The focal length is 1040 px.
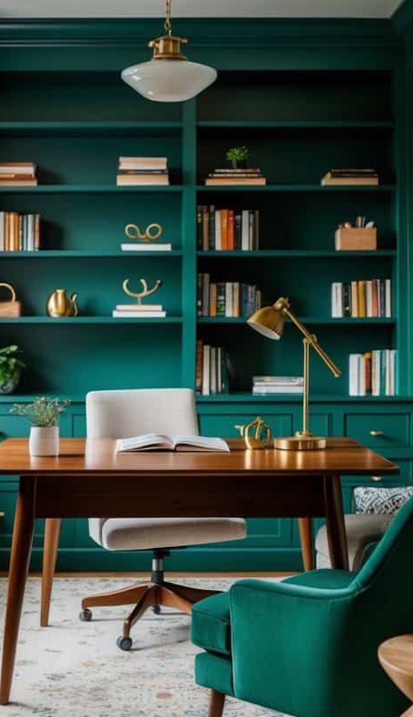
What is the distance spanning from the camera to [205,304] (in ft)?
17.9

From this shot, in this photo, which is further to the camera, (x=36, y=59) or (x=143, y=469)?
(x=36, y=59)

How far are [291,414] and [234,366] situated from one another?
568 millimetres

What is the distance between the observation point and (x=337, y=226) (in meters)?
5.72

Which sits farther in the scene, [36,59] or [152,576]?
[36,59]

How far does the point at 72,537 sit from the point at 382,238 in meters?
2.30

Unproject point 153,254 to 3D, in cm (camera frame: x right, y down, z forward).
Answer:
(-28, -55, 541)

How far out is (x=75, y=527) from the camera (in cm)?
526

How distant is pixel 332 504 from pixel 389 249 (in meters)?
2.41

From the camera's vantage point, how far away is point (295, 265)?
5723mm

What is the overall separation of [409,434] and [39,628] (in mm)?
2089

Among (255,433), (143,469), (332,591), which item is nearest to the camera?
(332,591)

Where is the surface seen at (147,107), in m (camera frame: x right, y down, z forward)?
(-0.33, -1.40, 5.72)

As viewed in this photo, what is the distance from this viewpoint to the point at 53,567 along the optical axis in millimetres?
4359

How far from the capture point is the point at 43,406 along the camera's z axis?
3.66 meters

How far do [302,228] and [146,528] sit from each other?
7.67 feet

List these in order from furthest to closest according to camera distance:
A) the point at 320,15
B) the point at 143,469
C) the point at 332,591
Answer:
the point at 320,15
the point at 143,469
the point at 332,591

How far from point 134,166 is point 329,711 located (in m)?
3.42

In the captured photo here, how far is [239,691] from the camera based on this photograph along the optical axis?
110 inches

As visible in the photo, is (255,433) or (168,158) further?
(168,158)

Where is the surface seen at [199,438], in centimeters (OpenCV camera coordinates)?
(-3, 30, 392)

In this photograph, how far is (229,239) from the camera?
5.46 m

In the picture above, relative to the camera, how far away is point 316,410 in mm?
5260
